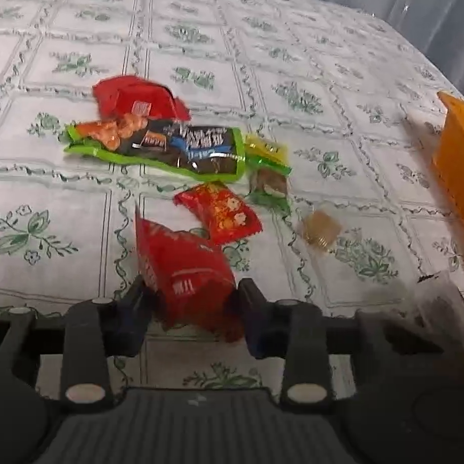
[request] A speaker who always confuses left and right asks for 'the left one' of the long green-edged packet located at x=156, y=147 and the green-and-yellow wrapped sweet in this picture. Which do they actually want, the green-and-yellow wrapped sweet or the long green-edged packet located at x=156, y=147?
[reply] the green-and-yellow wrapped sweet
[request] Starting at the green-and-yellow wrapped sweet in the picture, which direction, right or left, leads horizontally to the long green-edged packet located at x=156, y=147?
[reply] left
[request] Suppose one were moved onto the camera's line of sight to the other, both keeping their distances. Which of the red snack packet located at x=186, y=271 or the small red packet located at x=219, y=210 would be blocked?
[reply] the small red packet
[request] Does the small red packet located at x=219, y=210 fall short of being as far from the camera as the red snack packet located at x=186, y=271?
[reply] no
[request] Imagine arms parked at each side of the frame. Which arm, left or right, would need to stretch less to reach the crumpled red bag located at x=138, y=101?
[reply] left
